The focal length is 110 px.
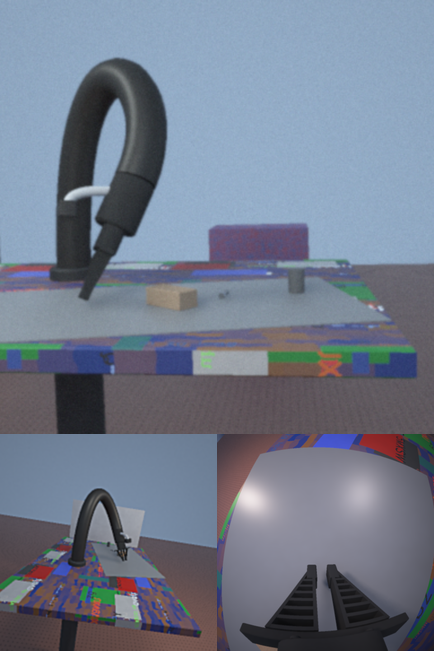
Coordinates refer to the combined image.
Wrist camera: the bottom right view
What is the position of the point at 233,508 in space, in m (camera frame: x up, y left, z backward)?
(0.058, 0.154, -0.142)

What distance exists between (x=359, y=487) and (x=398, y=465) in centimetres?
8.9

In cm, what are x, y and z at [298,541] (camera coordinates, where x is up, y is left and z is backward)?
(0.1, 3.0, -12.4)

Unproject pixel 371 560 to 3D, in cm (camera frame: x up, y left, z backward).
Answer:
(-1.9, -5.0, -11.6)

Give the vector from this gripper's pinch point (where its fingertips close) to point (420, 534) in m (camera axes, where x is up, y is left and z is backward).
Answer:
(0.037, -0.126, -0.004)

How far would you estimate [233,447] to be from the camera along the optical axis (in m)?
1.064

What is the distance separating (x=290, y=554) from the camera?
124mm

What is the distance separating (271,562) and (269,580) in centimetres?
2.4

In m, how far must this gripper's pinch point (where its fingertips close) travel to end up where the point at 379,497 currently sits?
0.107

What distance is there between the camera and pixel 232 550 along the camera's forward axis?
13.3 centimetres

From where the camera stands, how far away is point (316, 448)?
137mm

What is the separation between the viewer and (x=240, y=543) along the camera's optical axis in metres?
0.132

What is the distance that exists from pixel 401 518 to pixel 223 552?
10.48 inches

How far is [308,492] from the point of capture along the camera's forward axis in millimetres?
129

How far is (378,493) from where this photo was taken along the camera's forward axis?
0.122 metres

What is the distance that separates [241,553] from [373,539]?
17.3 centimetres

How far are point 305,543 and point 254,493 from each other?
0.115 metres

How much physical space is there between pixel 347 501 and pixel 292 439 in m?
0.172

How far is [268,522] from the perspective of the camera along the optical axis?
0.131m

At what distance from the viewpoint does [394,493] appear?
0.120 metres
